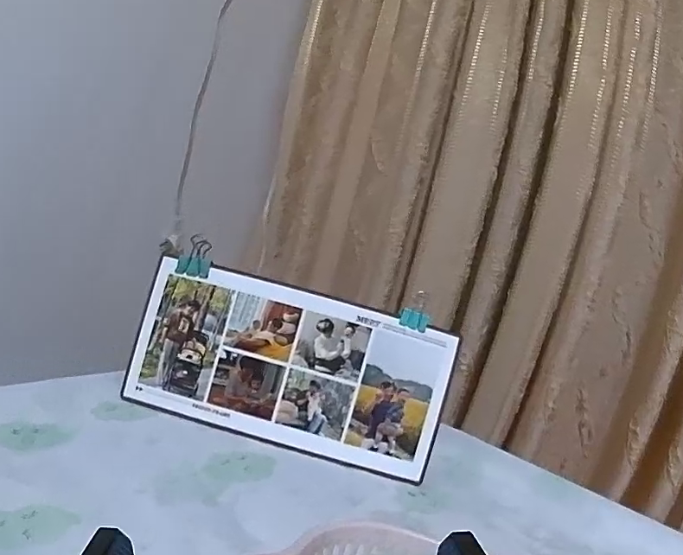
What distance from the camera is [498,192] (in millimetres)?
972

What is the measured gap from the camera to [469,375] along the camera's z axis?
37.89 inches

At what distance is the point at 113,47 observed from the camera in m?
0.848

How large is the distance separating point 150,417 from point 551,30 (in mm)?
969

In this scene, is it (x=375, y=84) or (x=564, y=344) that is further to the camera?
(x=375, y=84)

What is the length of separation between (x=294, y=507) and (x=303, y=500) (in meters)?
0.019

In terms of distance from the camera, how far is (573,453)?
90.7 cm

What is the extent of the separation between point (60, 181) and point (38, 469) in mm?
680

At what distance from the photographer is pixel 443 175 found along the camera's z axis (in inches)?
39.41

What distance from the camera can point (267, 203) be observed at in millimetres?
1245

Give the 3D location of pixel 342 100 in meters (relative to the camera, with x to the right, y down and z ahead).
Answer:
(0.010, -0.403, 1.162)

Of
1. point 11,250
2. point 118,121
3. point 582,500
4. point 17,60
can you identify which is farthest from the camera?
point 118,121

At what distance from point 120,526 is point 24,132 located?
73.9 cm

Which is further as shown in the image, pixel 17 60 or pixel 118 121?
pixel 118 121

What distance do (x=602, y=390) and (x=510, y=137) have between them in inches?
19.53

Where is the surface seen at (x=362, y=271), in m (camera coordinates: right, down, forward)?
(0.043, -0.014, 1.096)

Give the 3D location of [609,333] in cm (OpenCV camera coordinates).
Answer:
(50.0, 7.9, 89.8)

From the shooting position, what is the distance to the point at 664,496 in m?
0.744

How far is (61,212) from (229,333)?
1.858 ft

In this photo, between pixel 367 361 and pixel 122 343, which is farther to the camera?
pixel 122 343

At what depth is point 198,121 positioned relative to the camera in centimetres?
105.7

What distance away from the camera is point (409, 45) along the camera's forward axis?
3.562 feet

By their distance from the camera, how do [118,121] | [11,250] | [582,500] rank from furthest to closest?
[118,121]
[11,250]
[582,500]
